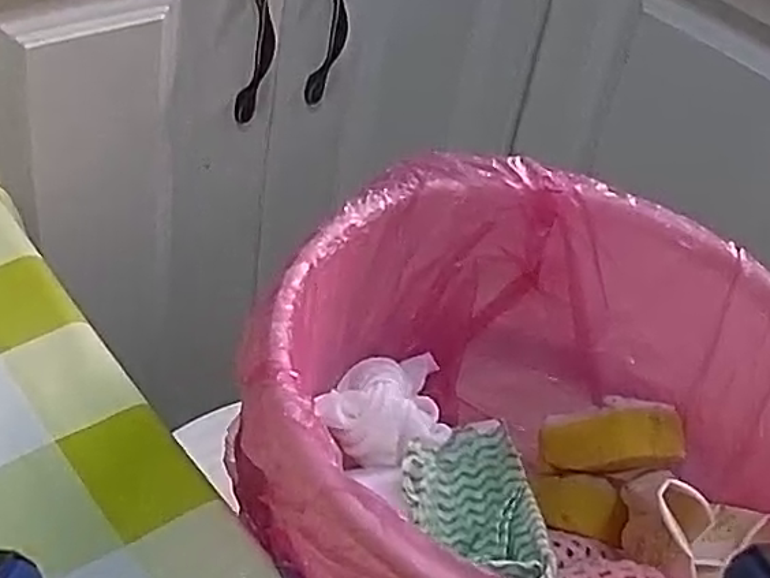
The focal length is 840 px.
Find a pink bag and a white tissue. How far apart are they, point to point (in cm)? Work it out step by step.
Pink bag: pixel (550, 294), depth: about 40.3 cm
White tissue: pixel (376, 410), depth: about 35.1 cm
Difference in the image plane: about 9.8 cm
Depth difference = 40.3 - 35.1 = 5.2 cm
Straight-line distance = sqrt(difference in the image plane^2 + depth difference^2) = sqrt(9.8^2 + 5.2^2) = 11.1 cm
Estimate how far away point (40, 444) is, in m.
0.308
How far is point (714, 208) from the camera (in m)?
0.696
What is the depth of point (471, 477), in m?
0.373
